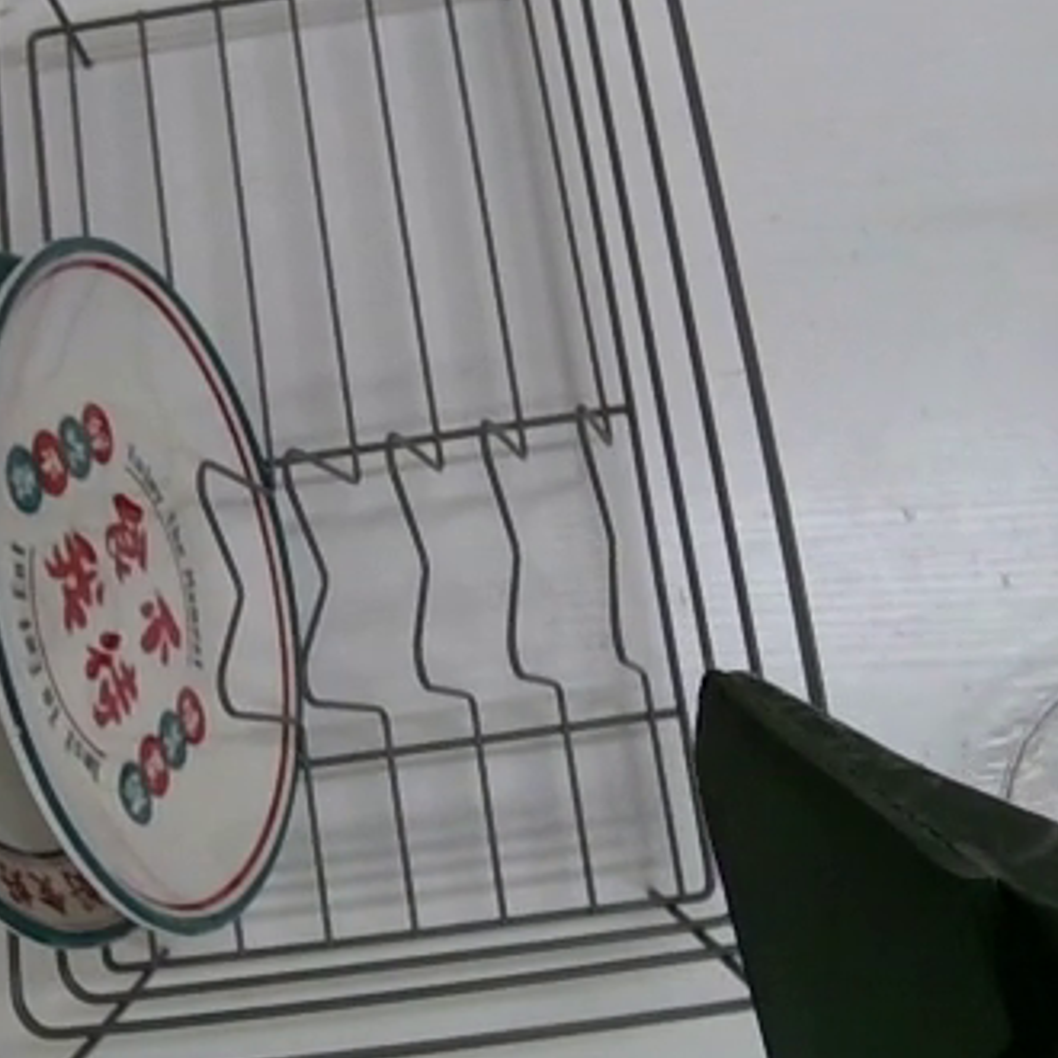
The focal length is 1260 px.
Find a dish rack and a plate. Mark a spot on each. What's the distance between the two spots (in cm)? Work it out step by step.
Dish rack: pixel (335, 46), depth ≈ 50.3 cm
Plate: pixel (136, 617), depth ≈ 37.4 cm
Difference across the image ≈ 23.1 cm
Depth difference = 50.3 - 37.4 = 12.9 cm
Straight-line distance = √(difference across the image² + depth difference²) = √(23.1² + 12.9²) = 26.5 cm
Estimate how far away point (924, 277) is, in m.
0.471
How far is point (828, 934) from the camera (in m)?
0.108
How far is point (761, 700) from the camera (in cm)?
13.0
